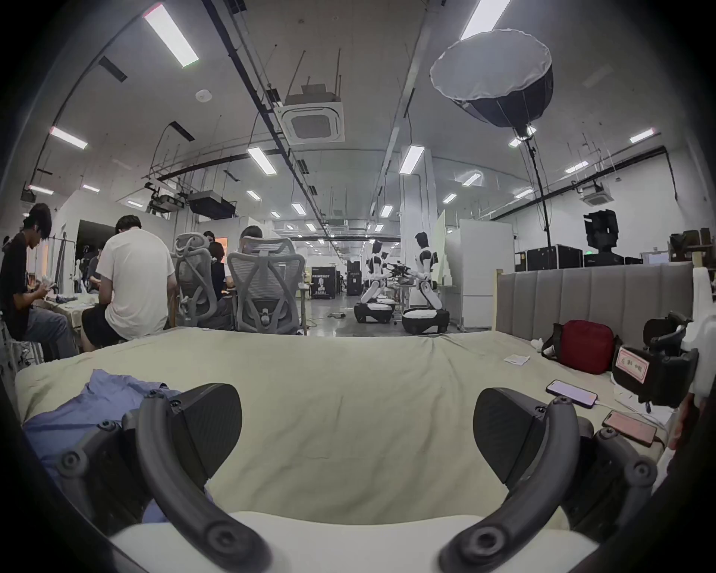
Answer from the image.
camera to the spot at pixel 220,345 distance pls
0.78 m
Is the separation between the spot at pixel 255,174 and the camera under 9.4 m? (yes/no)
Yes
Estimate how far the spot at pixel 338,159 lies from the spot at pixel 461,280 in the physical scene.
5.31 m
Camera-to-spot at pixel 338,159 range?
5.89 m
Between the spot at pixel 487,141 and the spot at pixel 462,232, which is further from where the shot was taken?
The spot at pixel 487,141
